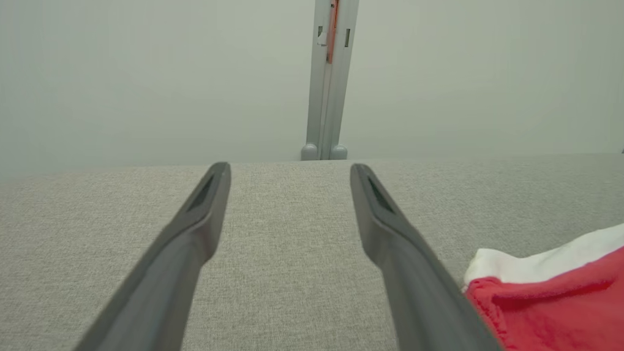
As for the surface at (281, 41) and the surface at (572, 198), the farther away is the surface at (281, 41).
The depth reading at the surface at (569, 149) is 34 inches.
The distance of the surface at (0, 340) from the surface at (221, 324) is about 6 inches.
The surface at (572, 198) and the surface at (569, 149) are 25 inches apart.
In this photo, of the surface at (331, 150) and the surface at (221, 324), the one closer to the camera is the surface at (221, 324).
